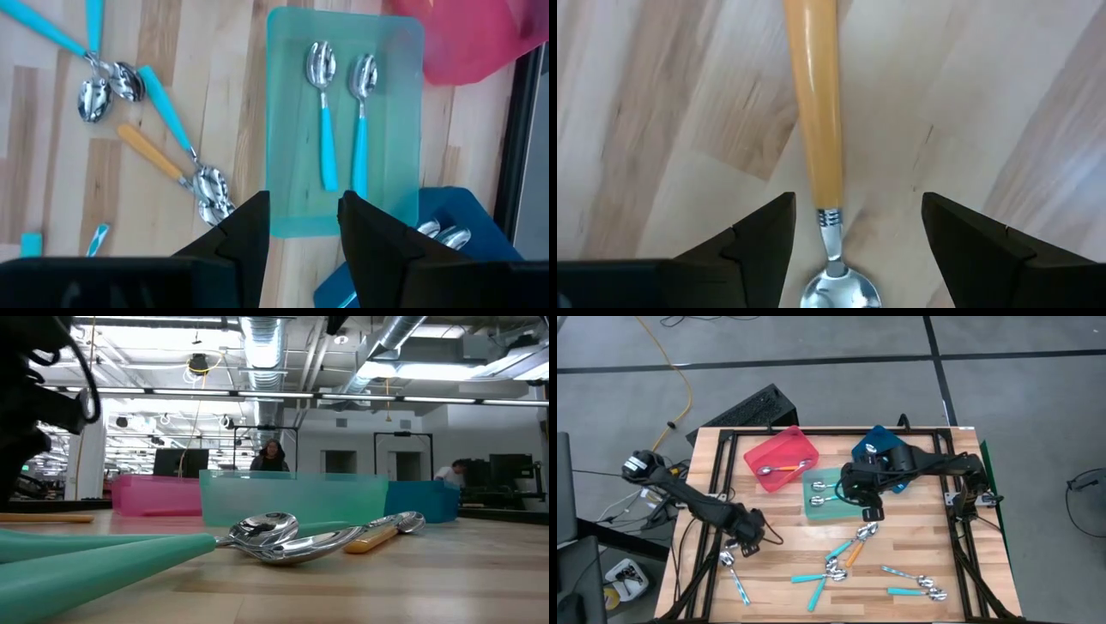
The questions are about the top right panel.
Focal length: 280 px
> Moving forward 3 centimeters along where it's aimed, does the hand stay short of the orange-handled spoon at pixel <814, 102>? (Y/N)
N.
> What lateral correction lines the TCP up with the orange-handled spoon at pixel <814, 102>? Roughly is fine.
For the orange-handled spoon at pixel <814, 102>: 0.02 meters left.
